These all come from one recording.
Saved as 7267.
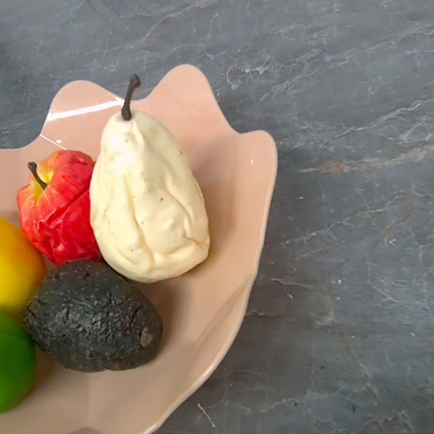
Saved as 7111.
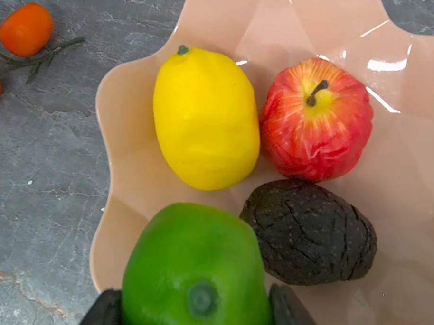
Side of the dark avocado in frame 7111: right.
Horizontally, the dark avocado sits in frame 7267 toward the left.
